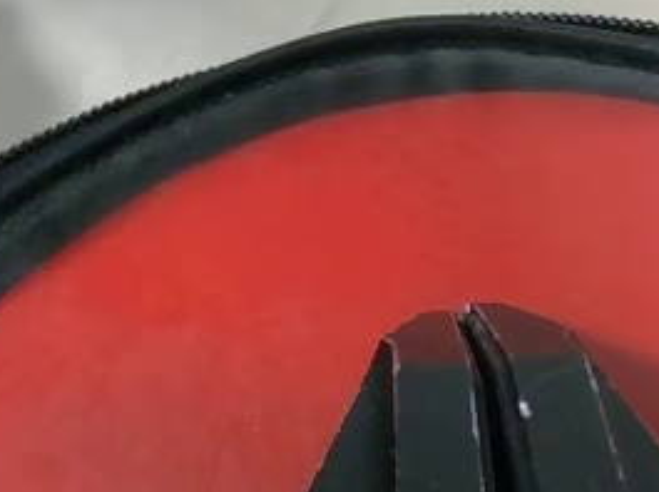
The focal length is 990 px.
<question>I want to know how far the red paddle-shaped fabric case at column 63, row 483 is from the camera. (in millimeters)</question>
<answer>Roughly 103 mm.</answer>
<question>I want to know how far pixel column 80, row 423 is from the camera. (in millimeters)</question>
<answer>Roughly 107 mm.</answer>
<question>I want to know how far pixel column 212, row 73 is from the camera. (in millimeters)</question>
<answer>Roughly 126 mm.</answer>
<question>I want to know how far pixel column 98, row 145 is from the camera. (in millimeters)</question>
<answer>Roughly 123 mm.</answer>
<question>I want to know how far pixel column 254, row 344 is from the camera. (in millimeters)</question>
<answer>Roughly 109 mm.</answer>
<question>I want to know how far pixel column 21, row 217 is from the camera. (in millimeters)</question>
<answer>Roughly 120 mm.</answer>
